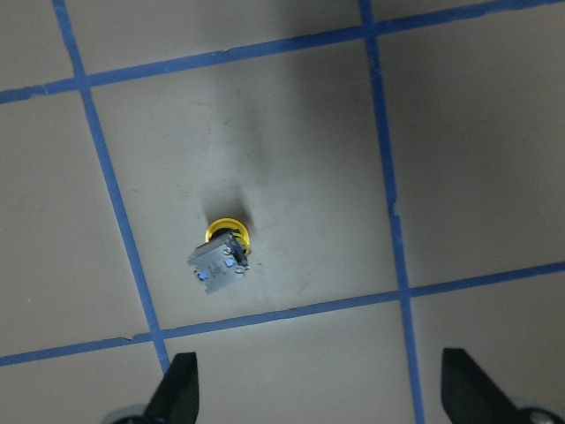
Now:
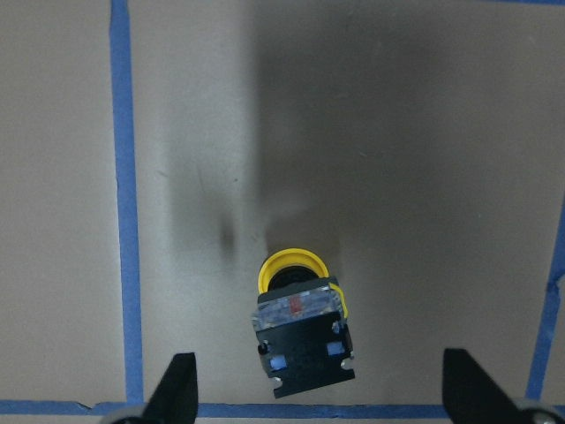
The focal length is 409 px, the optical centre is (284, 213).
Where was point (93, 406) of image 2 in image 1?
[132, 338]
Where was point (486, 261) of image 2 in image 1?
[346, 201]
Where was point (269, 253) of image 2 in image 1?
[210, 224]
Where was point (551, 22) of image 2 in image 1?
[342, 47]
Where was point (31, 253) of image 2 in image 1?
[74, 253]
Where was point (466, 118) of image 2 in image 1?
[306, 117]
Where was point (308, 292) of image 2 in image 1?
[219, 238]
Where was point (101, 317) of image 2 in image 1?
[122, 282]
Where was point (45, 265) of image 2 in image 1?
[83, 258]
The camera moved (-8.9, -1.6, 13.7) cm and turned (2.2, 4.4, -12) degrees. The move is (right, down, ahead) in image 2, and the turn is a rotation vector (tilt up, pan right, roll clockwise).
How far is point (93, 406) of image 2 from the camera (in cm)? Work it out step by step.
In image 1: (132, 338)
Lens distortion: small
Corrected for the turn = (132, 338) rotated by (-2.2, -4.4, 12) degrees = (68, 320)
Parallax in y = 320 - 406 = -86 px
Pixels from centre = 320 - 213 = 107 px
Depth = (focal length * move down - pixels from centre * move ahead) / parallax = (409 * (-1.6) - 107 * 13.7) / (-86) = (-654.4 - 1465.9) / (-86) = -2120.3 / (-86) = 24.7 cm
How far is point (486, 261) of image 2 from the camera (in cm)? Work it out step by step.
In image 1: (346, 201)
Lens distortion: small
Corrected for the turn = (346, 201) rotated by (-2.2, -4.4, 12) degrees = (314, 226)
Parallax in x = 314 - 486 = -172 px
Pixels from centre = 314 - 284 = 30 px
Depth = (focal length * move right - pixels from centre * move ahead) / parallax = (409 * (-8.9) - 30 * 13.7) / (-172) = (-3640.1 - 411) / (-172) = -4051.1 / (-172) = 23.6 cm
